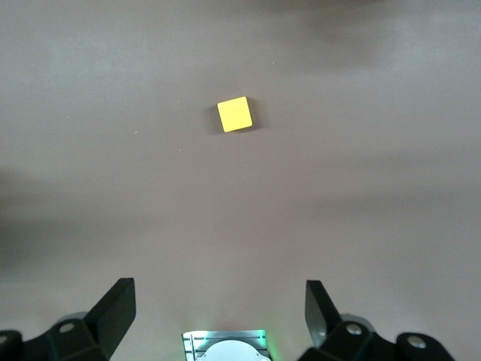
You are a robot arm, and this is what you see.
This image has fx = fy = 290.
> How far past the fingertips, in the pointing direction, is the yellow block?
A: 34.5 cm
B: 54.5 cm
A
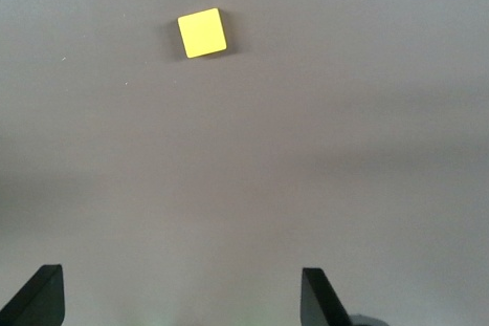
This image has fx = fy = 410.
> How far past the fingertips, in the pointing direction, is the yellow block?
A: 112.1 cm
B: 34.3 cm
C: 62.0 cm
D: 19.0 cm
B
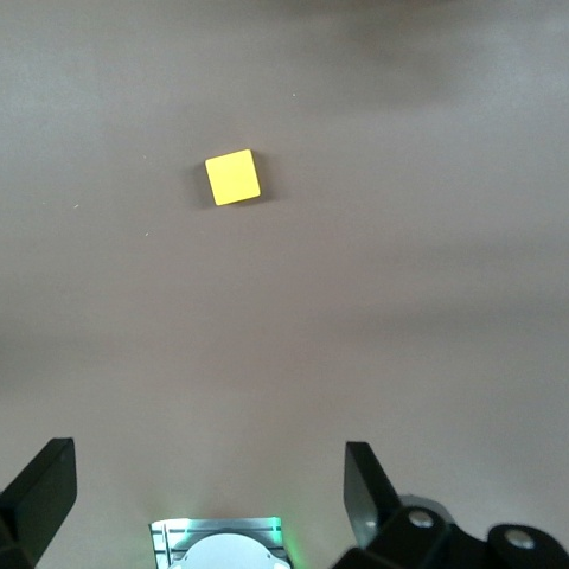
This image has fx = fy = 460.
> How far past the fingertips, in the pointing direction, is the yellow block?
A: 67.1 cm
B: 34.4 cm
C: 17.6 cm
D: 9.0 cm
B
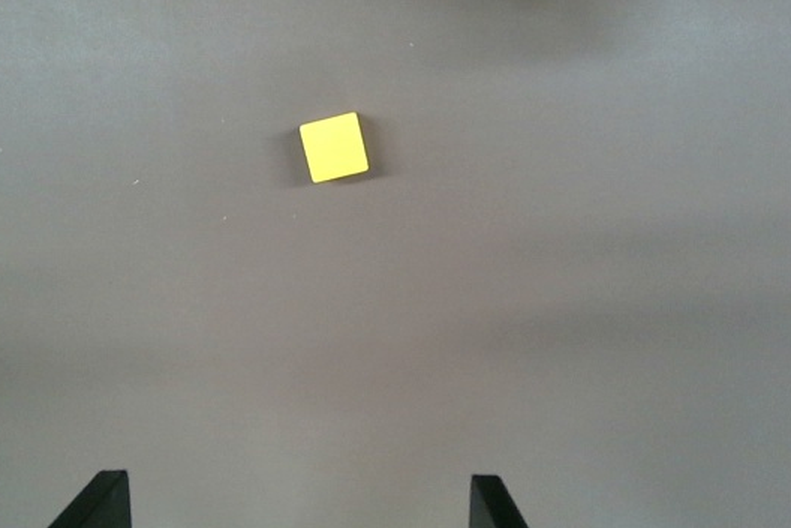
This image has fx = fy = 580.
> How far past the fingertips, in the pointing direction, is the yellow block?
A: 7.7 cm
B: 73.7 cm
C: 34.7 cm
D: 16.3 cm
C
